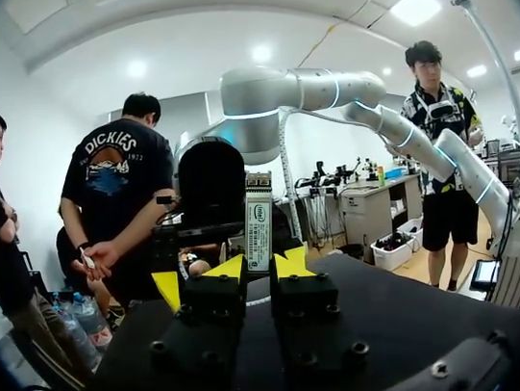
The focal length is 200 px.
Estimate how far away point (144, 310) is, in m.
0.410
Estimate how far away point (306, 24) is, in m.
1.596
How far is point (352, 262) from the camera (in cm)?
51.0
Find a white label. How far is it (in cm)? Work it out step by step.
Position in the image: (258, 235)
Edge pixels: (258, 202), (258, 270)
Size in pixels = 270 − 202 = 68 px
Real size ≈ 3.7 cm
Distance from the camera = focal length × real size / size in pixels = 200 × 3.7 / 68 = 10.9 cm
